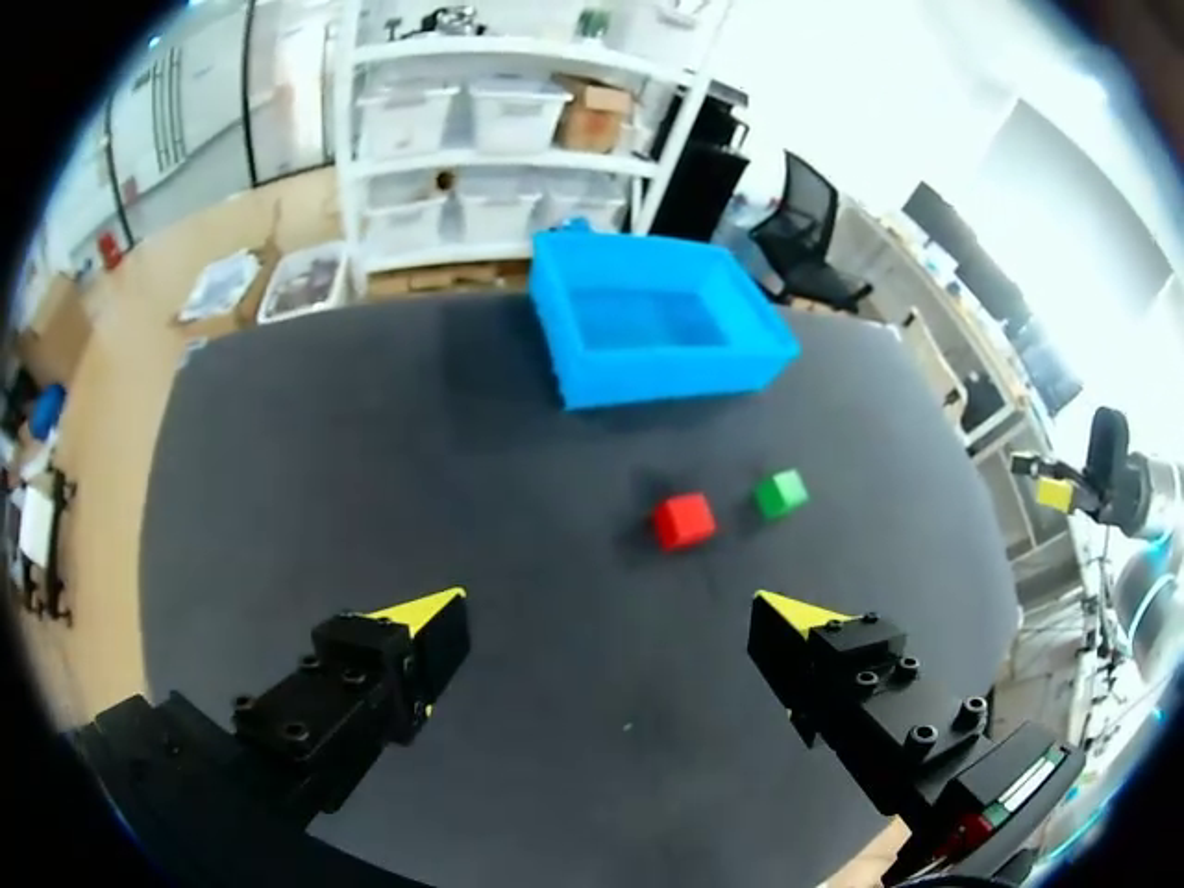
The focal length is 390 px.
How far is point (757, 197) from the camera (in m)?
1.74
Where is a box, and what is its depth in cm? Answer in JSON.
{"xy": [652, 333], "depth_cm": 39.0}
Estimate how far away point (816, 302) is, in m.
1.35
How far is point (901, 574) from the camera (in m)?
0.34
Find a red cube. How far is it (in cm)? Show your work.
Position in the image: (683, 520)
Edges: (654, 528), (713, 514)
Span in the image = √((713 − 654)² + (528 − 514)²) = 61 px
True span ≈ 4.4 cm
Distance from the camera = focal length × true span ÷ span in the image = 390 × 4.4 ÷ 61 = 28.1 cm
